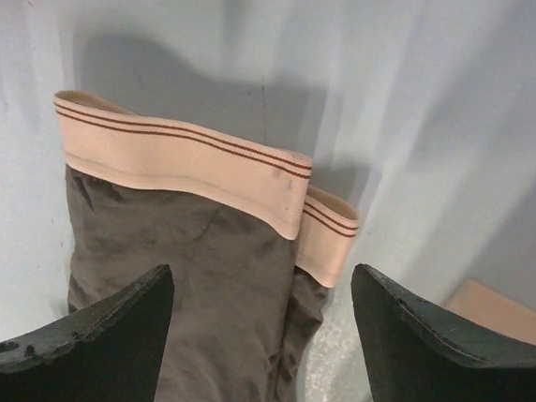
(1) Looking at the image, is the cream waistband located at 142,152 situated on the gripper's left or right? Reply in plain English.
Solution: Left, that's it.
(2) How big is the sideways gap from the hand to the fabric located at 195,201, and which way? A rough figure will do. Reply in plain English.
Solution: Looks like 3 centimeters left.
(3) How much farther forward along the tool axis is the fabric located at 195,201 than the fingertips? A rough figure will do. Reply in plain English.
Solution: The fabric located at 195,201 is 5 centimeters ahead.
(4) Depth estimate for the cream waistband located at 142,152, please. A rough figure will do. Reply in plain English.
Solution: The depth is 18 centimeters.
